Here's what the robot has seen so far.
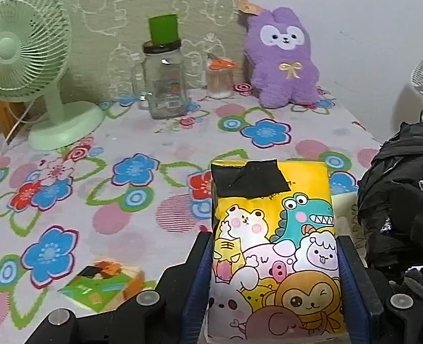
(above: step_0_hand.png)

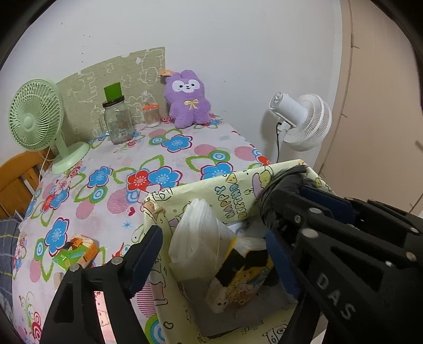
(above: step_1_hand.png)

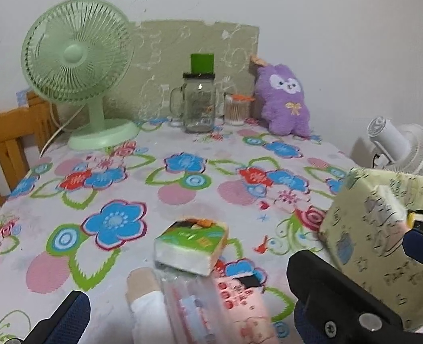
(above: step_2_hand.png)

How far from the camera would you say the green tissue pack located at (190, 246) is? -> Estimated at 19.5 centimeters.
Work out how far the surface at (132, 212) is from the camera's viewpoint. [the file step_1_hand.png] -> About 24.9 centimeters from the camera.
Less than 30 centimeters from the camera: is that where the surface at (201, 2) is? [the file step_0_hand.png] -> Nope.
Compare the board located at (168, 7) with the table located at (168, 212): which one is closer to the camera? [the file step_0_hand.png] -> The table is closest.
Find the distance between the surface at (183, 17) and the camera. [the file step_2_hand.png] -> Close to 55.4 centimeters.
